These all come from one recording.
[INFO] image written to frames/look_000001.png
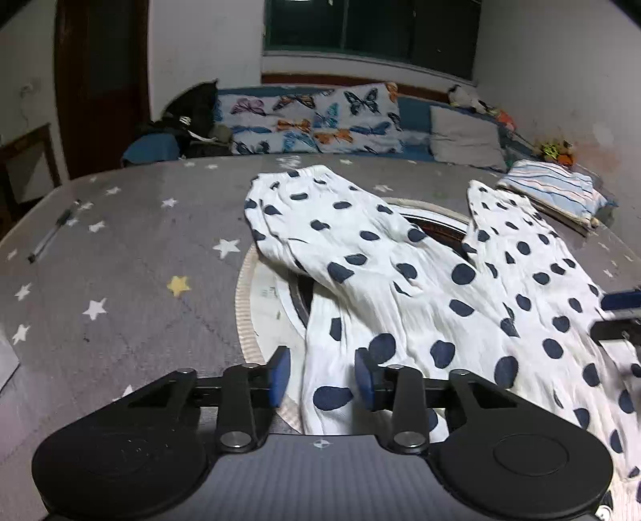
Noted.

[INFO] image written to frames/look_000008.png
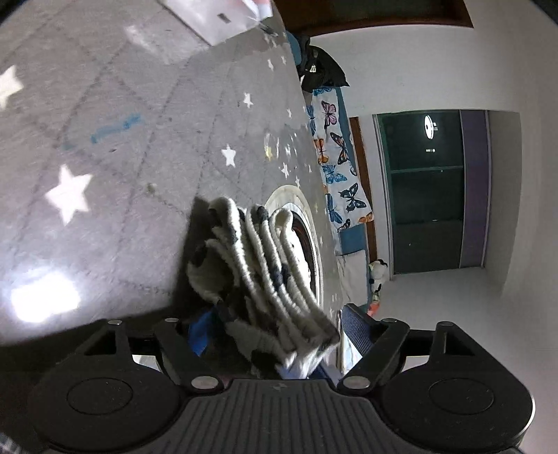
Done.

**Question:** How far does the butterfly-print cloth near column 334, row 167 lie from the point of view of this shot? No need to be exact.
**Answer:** 192 cm.

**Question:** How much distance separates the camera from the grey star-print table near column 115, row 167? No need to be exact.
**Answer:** 11 cm.

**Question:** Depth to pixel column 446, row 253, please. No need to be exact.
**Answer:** 292 cm.

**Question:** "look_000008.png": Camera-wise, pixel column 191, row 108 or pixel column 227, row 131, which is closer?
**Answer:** Pixel column 191, row 108.

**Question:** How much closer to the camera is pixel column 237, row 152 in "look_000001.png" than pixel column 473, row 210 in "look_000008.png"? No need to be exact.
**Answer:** 104 cm.

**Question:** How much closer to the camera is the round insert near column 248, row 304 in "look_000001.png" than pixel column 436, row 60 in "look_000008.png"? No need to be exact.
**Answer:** 124 cm.

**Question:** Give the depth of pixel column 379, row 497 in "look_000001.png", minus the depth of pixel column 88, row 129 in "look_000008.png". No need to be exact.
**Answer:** -5 cm.

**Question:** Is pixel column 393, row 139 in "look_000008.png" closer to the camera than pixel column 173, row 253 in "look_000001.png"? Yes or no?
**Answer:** No.

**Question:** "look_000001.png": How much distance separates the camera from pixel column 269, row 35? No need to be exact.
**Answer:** 188 cm.

